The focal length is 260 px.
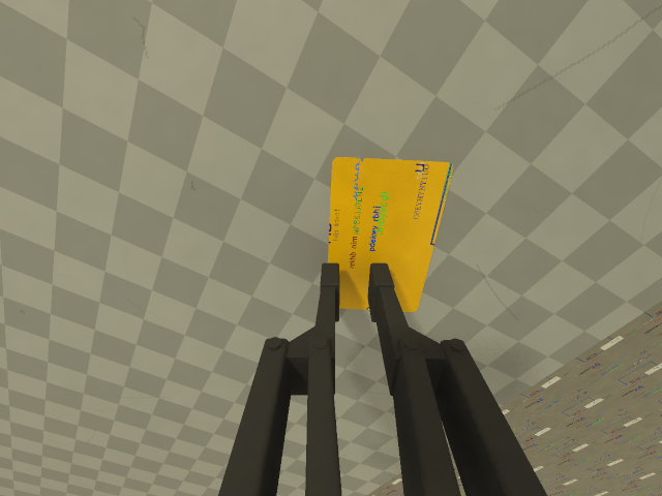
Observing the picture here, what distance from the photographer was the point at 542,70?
0.100 m

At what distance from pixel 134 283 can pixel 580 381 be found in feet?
5.349

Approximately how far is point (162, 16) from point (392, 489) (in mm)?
2288

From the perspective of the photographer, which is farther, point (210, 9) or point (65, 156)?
point (65, 156)

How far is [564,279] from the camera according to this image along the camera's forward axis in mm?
144

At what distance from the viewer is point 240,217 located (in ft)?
0.434

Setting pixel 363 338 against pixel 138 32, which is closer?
pixel 138 32

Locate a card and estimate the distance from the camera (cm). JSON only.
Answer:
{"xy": [385, 223], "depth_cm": 13.1}

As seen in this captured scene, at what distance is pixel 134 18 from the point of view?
9.6 cm

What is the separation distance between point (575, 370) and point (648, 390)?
372mm

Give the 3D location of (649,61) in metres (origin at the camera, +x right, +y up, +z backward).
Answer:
(0.117, 0.069, -0.098)

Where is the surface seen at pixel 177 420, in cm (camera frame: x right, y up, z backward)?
(-12.8, -14.4, -22.1)

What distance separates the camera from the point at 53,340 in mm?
179

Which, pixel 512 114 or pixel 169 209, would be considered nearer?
pixel 512 114

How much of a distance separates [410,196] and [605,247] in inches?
4.14

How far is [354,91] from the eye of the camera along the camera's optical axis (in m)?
0.105

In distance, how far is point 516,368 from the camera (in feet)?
0.585

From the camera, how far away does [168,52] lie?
0.331 feet
